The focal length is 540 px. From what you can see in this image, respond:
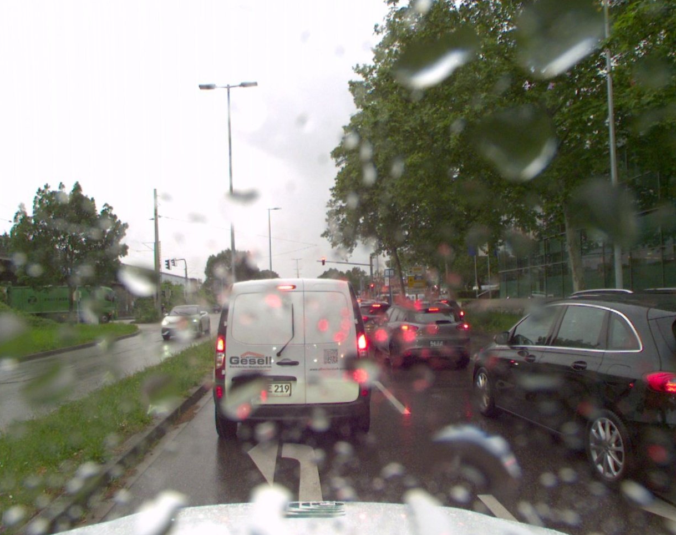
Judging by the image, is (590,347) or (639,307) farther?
(590,347)

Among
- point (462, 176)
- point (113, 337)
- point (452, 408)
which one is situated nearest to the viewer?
point (452, 408)

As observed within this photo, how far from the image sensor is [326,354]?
5.68 metres

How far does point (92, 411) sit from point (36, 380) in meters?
7.08

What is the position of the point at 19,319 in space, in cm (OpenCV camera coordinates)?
(-1898, 306, 3021)

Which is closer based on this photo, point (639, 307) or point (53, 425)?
point (639, 307)

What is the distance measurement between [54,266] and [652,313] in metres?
36.6

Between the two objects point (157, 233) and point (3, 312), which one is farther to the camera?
point (157, 233)

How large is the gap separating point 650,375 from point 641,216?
36608 millimetres

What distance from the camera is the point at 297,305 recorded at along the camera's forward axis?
570 centimetres

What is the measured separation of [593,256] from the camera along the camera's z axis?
35.4 meters

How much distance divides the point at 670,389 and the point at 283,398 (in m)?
3.36

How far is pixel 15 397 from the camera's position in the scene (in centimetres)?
949

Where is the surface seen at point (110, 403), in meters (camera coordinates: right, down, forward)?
(-3.03, 1.77, 6.79)

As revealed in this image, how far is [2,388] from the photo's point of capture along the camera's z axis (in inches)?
418

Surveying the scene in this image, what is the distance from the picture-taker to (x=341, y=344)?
5.74 meters

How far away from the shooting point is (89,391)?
8.55m

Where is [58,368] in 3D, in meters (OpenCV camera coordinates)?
(-7.85, 2.78, 14.24)

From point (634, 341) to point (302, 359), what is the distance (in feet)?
9.81

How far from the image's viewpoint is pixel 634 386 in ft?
13.5

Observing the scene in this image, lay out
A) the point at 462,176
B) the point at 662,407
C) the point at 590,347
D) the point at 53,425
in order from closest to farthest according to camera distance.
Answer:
the point at 662,407
the point at 590,347
the point at 53,425
the point at 462,176

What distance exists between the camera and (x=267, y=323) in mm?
5641

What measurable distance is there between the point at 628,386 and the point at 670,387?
288 mm
